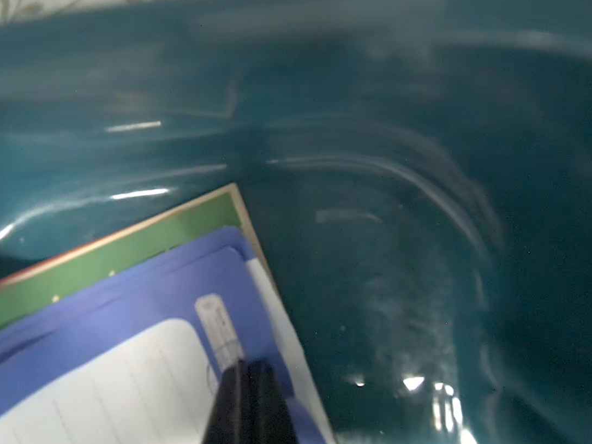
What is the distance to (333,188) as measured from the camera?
94 millimetres

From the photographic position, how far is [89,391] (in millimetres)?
94

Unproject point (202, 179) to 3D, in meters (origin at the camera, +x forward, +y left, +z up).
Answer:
(0.092, 0.024, 0.010)

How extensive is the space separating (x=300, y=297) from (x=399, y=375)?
0.032m

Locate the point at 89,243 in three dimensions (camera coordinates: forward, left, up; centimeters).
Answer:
(8.9, 5.3, -0.5)

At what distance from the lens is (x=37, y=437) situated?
3.62 inches

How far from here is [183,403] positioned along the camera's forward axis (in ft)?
0.321

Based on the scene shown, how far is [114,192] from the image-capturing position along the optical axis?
0.090m

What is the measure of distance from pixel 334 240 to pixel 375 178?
0.018 m

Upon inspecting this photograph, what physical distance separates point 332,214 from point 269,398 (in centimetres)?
4.2

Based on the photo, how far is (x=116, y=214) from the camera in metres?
0.091

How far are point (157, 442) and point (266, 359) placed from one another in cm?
3.5

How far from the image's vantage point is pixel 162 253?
9.2 cm

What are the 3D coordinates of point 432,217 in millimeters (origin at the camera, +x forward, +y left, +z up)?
(97, -33, 2)

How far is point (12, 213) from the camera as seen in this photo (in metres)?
0.087

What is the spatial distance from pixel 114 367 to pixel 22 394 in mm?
23

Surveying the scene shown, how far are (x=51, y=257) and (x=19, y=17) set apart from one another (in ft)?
0.195

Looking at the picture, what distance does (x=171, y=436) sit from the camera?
9.8 centimetres
